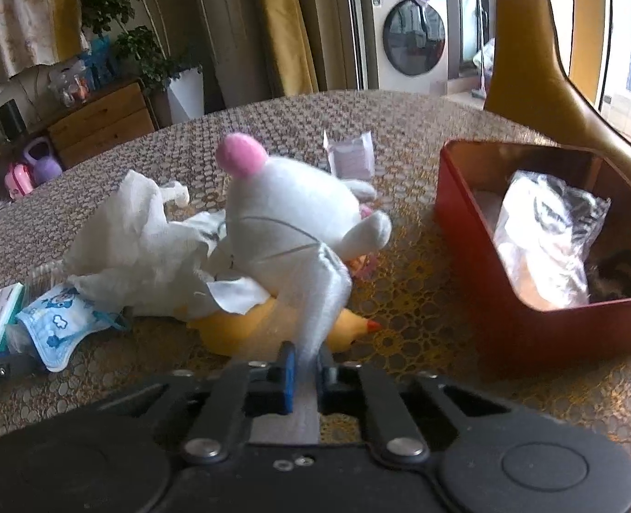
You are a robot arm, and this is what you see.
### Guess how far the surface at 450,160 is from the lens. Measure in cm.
22.7 cm.

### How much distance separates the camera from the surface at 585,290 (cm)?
About 17.2 cm from the camera.

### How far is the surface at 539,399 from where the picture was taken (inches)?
6.0 in or so.

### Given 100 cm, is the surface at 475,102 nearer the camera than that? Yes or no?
No.

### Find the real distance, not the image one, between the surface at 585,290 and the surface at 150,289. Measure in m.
Around 0.287 m.

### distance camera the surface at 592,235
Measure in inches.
It's roughly 7.6 in from the lens.

